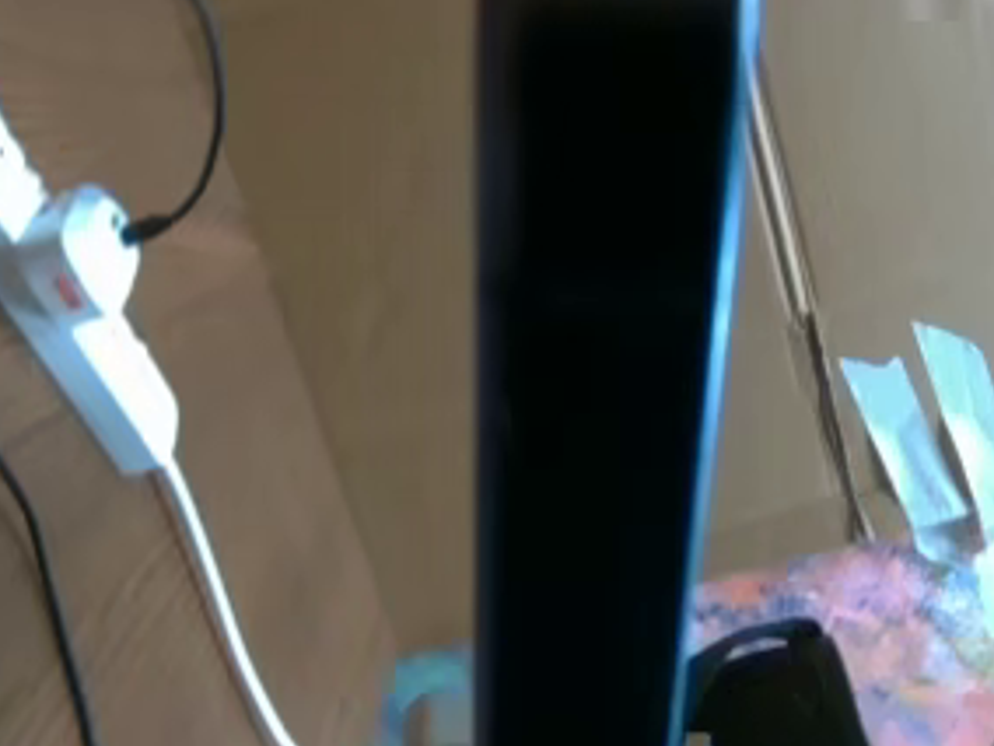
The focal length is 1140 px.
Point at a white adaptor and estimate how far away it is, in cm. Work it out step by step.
Pixel: (54, 253)
Edge pixels: (12, 315), (120, 237)
Apparent size = √((120 − 12)² + (315 − 237)²) = 133 px
Real size ≈ 6.2 cm
Depth = focal length × real size ÷ apparent size = 1140 × 6.2 ÷ 133 = 53.1 cm
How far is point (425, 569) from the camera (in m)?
1.059
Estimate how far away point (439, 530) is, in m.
1.048
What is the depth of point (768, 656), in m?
0.337
